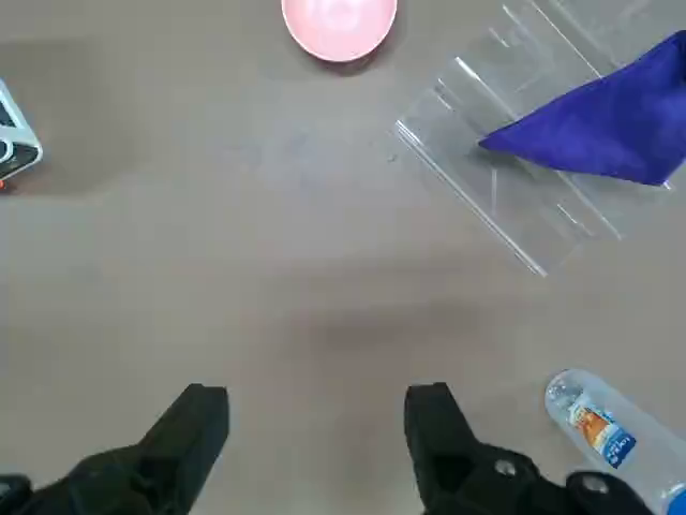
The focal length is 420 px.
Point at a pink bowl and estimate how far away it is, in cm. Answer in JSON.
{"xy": [338, 20], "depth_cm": 51.2}
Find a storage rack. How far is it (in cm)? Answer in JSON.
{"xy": [492, 189], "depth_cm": 55.8}
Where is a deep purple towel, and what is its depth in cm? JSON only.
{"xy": [599, 123], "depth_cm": 42.4}
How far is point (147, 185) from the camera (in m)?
0.57
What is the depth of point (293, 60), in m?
0.53
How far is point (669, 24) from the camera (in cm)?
51.8
